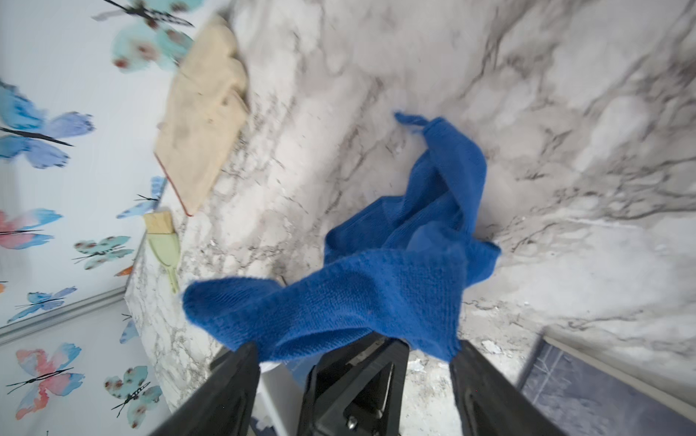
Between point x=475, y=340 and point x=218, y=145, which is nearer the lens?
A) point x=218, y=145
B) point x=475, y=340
B

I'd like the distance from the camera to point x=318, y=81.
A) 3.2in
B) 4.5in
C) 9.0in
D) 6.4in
C

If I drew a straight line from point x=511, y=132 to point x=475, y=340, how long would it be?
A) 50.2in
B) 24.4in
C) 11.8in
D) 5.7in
D

